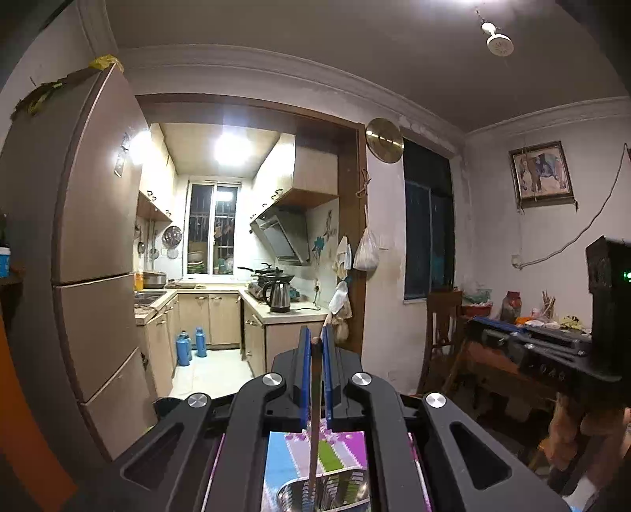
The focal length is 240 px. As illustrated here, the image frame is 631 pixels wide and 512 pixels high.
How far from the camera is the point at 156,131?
4.978 ft

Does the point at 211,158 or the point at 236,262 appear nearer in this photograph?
the point at 211,158

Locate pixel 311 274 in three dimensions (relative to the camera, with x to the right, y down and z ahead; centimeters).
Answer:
(-3.2, 6.3, 229.7)

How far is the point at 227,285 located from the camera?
3044 mm

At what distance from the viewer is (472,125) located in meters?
1.75

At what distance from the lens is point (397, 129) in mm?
1581

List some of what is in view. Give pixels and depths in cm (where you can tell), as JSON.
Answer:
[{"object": "blue slotted utensil holder", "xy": [335, 494]}, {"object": "wooden chopstick", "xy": [314, 425]}, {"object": "wooden chair", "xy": [441, 335], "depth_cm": 181.6}, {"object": "flowered tablecloth", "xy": [284, 461], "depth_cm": 42.4}]

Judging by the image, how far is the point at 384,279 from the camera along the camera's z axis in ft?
5.25

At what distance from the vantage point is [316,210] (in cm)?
220.0

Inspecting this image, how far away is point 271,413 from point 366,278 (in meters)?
1.51

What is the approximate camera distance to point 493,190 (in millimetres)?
1784

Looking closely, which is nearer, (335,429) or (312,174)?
(335,429)

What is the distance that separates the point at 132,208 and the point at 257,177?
7.541 ft

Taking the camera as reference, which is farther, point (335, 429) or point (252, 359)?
point (252, 359)

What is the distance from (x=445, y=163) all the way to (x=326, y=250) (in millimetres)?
1566

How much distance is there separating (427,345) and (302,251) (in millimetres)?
1432

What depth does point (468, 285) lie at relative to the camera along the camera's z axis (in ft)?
6.27

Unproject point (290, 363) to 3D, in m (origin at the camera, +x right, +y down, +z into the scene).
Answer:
(-0.010, 0.038, 0.091)
